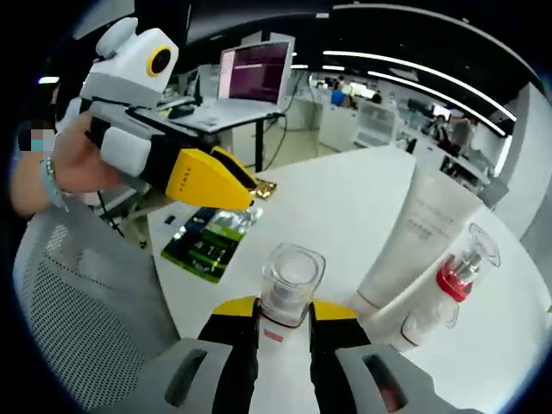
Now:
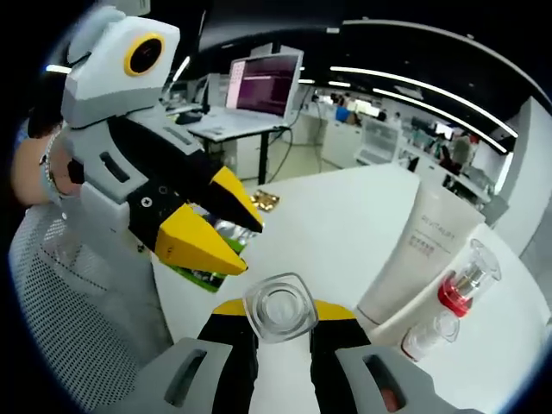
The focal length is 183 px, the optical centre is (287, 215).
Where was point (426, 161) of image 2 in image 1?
[424, 143]
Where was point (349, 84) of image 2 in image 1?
[343, 68]
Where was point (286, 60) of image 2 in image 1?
[277, 48]
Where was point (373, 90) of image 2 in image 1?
[368, 72]
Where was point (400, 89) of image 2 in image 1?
[395, 71]
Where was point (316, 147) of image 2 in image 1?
[313, 132]
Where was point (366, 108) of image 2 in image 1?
[361, 90]
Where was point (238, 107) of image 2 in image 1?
[231, 96]
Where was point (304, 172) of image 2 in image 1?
[301, 156]
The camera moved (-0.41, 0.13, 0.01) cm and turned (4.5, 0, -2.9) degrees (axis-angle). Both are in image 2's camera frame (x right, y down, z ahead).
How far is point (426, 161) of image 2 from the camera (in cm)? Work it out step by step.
Match in image 1: (424, 143)
Lens distortion: too large to triangulate
Depth by eye ~ 169.9 cm
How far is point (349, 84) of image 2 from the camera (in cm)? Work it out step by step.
Match in image 1: (343, 68)
Lens distortion: too large to triangulate
Depth by eye ~ 379.3 cm
